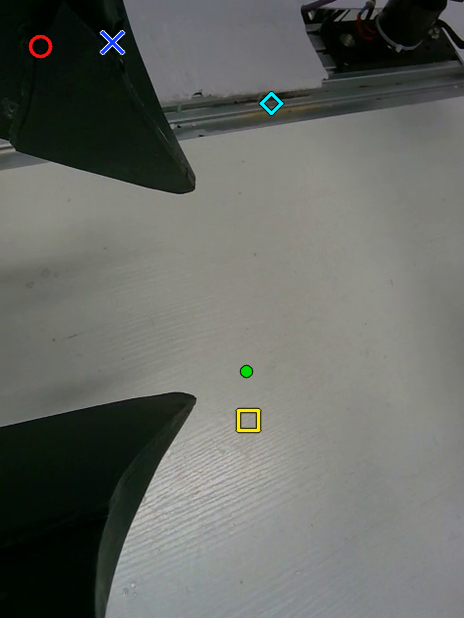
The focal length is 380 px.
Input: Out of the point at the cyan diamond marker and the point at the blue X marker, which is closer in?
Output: point at the blue X marker
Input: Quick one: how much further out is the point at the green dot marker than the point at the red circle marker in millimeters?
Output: 248
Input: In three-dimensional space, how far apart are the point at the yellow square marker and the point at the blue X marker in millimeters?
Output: 274
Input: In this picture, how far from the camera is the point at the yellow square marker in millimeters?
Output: 304
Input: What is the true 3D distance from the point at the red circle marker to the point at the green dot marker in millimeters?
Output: 271
